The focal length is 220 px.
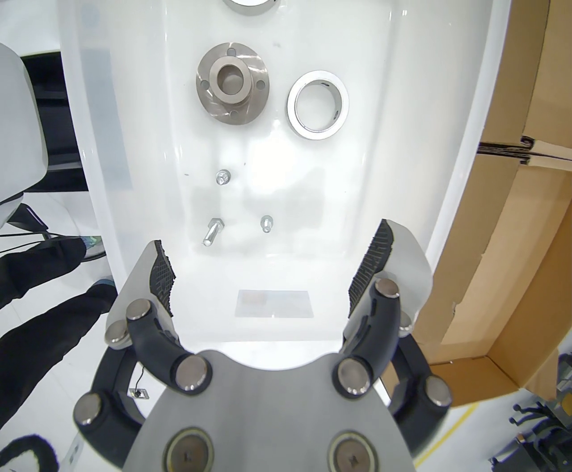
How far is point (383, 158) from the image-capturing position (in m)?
0.194

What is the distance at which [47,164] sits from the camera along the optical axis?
0.235 m

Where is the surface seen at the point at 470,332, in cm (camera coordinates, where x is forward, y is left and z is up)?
(29.6, -29.3, -15.6)

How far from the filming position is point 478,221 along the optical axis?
6.49 inches

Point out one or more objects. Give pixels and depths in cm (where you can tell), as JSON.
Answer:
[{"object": "ring", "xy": [317, 105]}, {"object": "hub", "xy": [232, 83], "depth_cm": 15.2}]

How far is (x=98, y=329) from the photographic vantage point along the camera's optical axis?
3.506 ft

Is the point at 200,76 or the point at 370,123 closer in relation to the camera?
the point at 200,76

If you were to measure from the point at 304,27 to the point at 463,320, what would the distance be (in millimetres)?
395

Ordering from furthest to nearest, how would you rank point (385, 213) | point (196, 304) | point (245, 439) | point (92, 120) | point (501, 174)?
1. point (196, 304)
2. point (385, 213)
3. point (501, 174)
4. point (92, 120)
5. point (245, 439)

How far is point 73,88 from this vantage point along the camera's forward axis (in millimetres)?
88

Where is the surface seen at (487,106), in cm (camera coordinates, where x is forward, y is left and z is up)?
(9.5, -10.5, 5.9)

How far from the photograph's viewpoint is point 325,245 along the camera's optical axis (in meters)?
0.226

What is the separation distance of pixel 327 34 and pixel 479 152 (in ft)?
0.507

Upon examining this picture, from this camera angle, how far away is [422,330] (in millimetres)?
223

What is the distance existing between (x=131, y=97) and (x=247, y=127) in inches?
3.73

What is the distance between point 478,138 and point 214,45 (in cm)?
18.4

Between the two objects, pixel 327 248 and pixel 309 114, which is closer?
pixel 309 114

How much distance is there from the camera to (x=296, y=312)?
16.6 centimetres
